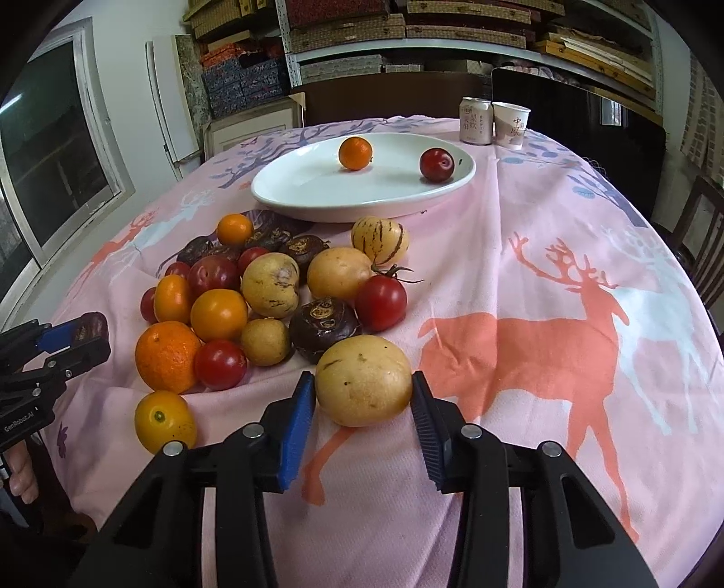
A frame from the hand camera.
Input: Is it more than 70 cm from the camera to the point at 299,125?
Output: Yes
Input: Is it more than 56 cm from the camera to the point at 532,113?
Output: Yes
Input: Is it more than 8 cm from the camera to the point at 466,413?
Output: Yes
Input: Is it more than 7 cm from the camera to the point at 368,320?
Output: Yes
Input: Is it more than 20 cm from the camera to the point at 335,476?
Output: No
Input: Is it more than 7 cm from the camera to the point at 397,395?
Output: Yes
